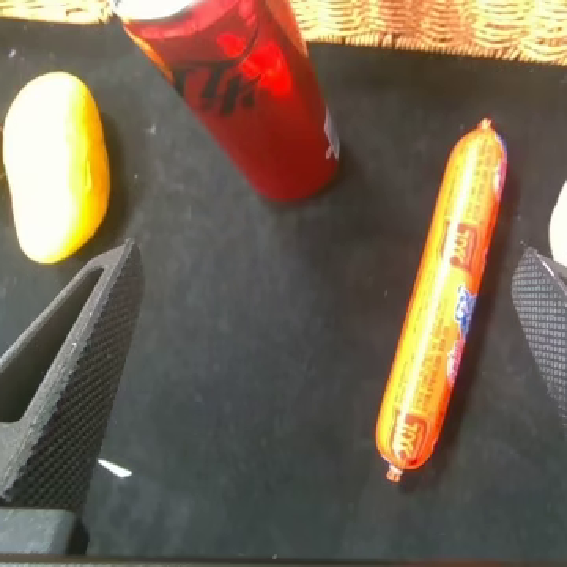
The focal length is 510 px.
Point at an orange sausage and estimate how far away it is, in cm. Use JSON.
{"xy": [441, 306], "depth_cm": 22.8}
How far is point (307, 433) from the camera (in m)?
0.257
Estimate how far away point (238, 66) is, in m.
0.183
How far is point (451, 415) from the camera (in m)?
0.240
